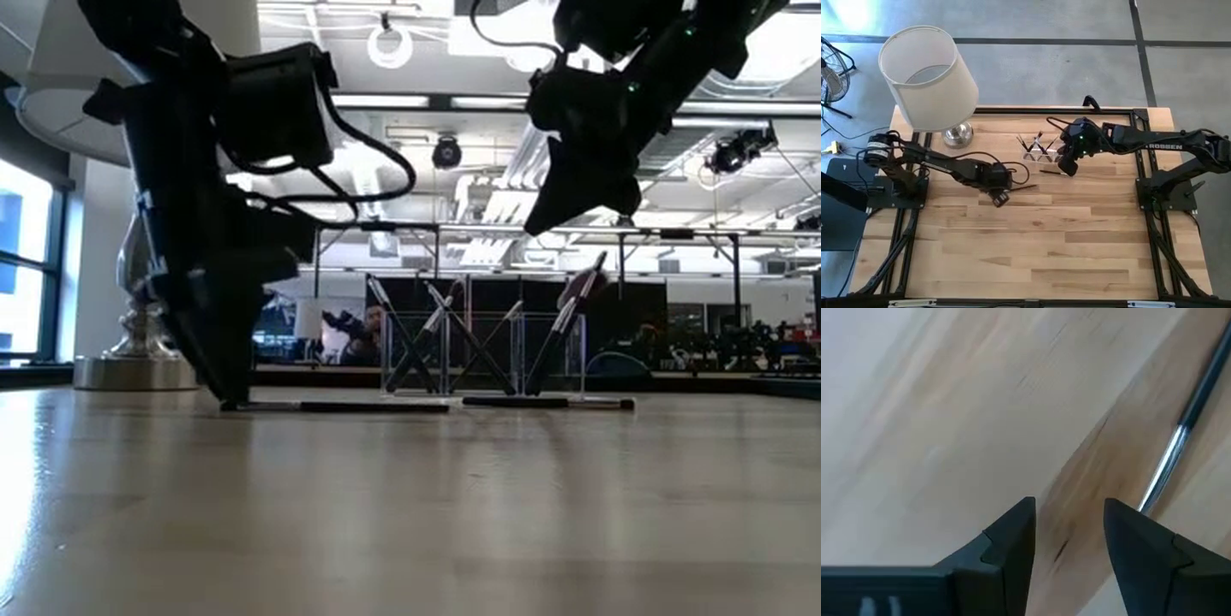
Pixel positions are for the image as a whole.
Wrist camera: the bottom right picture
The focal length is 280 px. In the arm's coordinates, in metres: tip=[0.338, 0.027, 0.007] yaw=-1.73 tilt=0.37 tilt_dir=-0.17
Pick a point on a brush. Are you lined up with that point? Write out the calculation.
Brush: pixel (1201, 393)
Going straight down, the gripper lands at: (1074, 511)
Gap right in the image: about 0.049 m
Gap up in the image: about 0.045 m
Image right, in the arm's axes = (cos(yaw), sin(yaw)) = (cos(-1.73), sin(-1.73)) = (-0.159, -0.987)
Image up, in the arm's axes = (-sin(yaw), cos(yaw)) = (0.987, -0.159)
Move = gap right * image right + gap up * image up = 0.049 * (-0.159, -0.987) + 0.045 * (0.987, -0.159) = (0.037, -0.056) m
Target = tip + move = (0.338, 0.027) + (0.037, -0.056) = (0.375, -0.029) m
Length of the move = sqrt(0.037^2 + (-0.056)^2) = 0.067 m
Lined up (within 0.02 m)? 0.067 >= 0.02, so no
